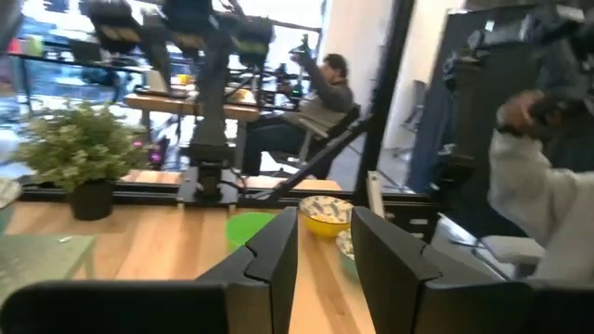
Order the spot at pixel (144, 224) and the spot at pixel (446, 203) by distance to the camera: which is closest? the spot at pixel (144, 224)
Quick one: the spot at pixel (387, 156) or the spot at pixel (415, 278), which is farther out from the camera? the spot at pixel (387, 156)
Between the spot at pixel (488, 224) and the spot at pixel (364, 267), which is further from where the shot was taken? the spot at pixel (488, 224)
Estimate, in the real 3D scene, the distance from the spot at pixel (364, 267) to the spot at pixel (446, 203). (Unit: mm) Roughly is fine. 788 mm
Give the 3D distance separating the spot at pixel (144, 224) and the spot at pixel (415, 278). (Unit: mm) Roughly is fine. 602 mm
